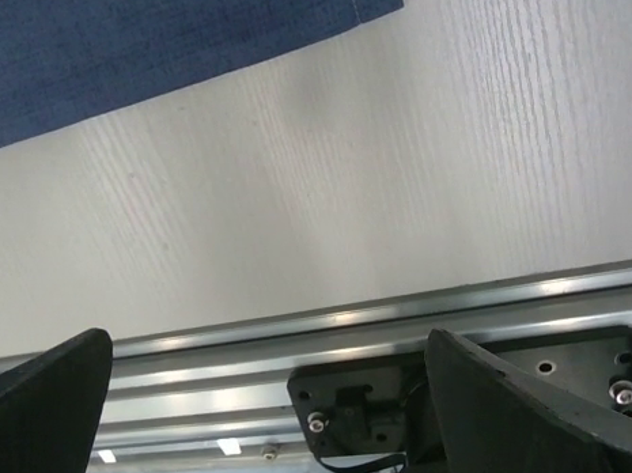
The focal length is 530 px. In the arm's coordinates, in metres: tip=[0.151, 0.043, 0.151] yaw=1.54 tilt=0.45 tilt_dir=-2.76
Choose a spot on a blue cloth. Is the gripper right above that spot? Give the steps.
Blue cloth: at (57, 29)
Spot straight below the gripper: (322, 180)
Gap right in the image ≈ -0.133 m
Gap up in the image ≈ 0.069 m
Image right, in the arm's axes = (cos(yaw), sin(yaw)) = (cos(1.54), sin(1.54)) = (0.031, 1.000)
Image up, in the arm's axes = (-sin(yaw), cos(yaw)) = (-1.000, 0.031)
Move = gap right * image right + gap up * image up = -0.133 * (0.031, 1.000) + 0.069 * (-1.000, 0.031) = (-0.073, -0.131) m
New position = tip + move = (0.151, 0.043) + (-0.073, -0.131) = (0.078, -0.088) m
Distance to move = sqrt((-0.073)^2 + (-0.131)^2) = 0.150 m
Lined up (within 0.02 m)? 0.150 >= 0.02, so no
